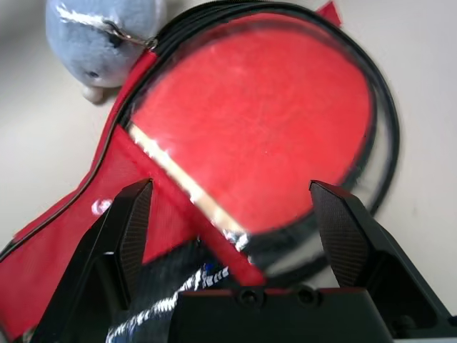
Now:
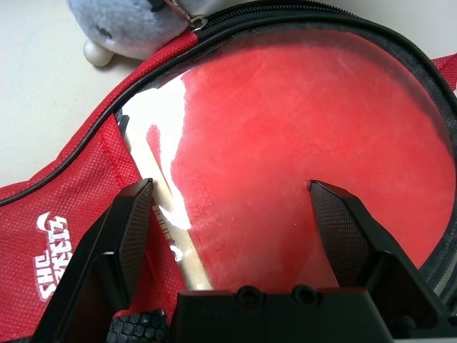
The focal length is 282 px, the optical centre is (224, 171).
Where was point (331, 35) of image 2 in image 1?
[255, 29]
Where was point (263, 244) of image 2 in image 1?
[264, 176]
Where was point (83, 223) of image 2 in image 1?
hidden
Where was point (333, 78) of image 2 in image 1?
[267, 55]
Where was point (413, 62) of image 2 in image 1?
[315, 25]
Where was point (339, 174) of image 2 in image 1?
[297, 112]
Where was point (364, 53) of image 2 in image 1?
[281, 32]
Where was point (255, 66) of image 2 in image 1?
[213, 67]
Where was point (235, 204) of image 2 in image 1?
[235, 159]
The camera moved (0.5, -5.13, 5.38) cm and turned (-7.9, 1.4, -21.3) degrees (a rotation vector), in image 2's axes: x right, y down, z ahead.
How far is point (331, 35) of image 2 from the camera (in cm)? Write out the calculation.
In image 1: (255, 29)
Lens distortion: small
Without the rotation = (255, 29) rotated by (7.9, -1.4, 21.3) degrees = (311, 0)
Shift in y = 0 − 35 = -35 px
Pixels from centre = 0 − 171 = -171 px
Depth = (focal length × move down − pixels from centre × move ahead) ÷ shift = (282 × (-5.13) − (-171) × 5.38) ÷ (-35) = (-1446.66 − (-919.98)) ÷ (-35) = -526.68 ÷ (-35) = 15.0 cm
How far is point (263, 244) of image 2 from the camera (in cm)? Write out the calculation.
In image 1: (264, 176)
Lens distortion: small
Without the rotation = (264, 176) rotated by (7.9, -1.4, 21.3) degrees = (260, 151)
Shift in y = 151 − 244 = -93 px
Pixels from centre = 151 − 171 = -20 px
Depth = (focal length × move down − pixels from centre × move ahead) ÷ shift = (282 × (-5.13) − (-20) × 5.38) ÷ (-93) = (-1446.66 − (-107.6)) ÷ (-93) = -1339.06 ÷ (-93) = 14.4 cm
